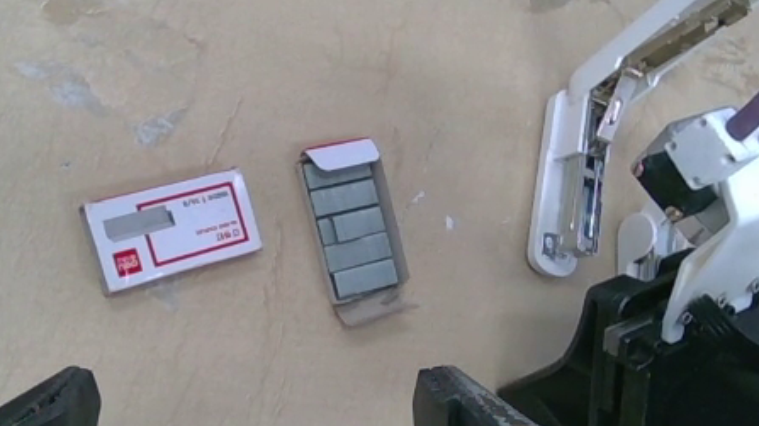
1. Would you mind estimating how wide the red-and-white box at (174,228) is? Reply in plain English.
It's about 3.6 cm across.
